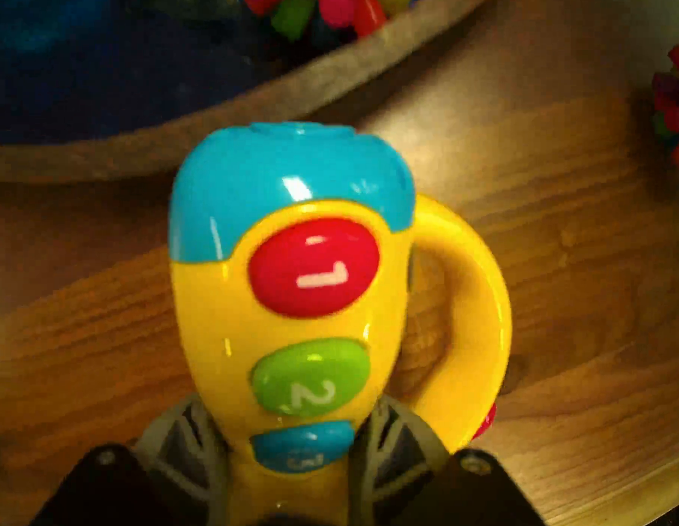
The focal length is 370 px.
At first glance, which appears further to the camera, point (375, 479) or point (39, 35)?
point (39, 35)

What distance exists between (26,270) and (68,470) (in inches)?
4.68

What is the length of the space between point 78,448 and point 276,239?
20.3 centimetres

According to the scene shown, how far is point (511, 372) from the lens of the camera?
179 millimetres

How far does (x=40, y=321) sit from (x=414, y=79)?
8.97 inches

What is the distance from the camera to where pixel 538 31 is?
0.571 ft

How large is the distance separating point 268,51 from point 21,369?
0.21 metres

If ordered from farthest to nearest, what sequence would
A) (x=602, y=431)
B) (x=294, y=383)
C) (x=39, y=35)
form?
(x=602, y=431) > (x=39, y=35) > (x=294, y=383)

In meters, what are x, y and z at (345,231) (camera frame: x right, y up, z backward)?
(0.001, 0.006, -0.068)

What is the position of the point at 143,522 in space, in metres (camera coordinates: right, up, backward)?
(-0.035, -0.047, -0.055)

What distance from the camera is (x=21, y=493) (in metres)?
0.17

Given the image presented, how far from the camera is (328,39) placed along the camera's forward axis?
153mm

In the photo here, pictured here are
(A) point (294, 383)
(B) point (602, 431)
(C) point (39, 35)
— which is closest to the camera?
(A) point (294, 383)

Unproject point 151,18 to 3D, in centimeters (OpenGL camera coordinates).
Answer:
(-8.6, 11.7, -15.4)

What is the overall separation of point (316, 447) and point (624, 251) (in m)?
0.19

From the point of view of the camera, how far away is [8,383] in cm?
16.7

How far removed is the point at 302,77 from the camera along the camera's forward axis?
125 millimetres

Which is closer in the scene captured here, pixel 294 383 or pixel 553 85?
pixel 294 383

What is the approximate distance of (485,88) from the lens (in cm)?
17.4

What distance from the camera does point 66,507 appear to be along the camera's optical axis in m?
0.05

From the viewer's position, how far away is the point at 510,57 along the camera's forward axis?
17.4 centimetres

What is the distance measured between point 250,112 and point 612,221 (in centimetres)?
17.8

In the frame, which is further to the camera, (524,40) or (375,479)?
(524,40)
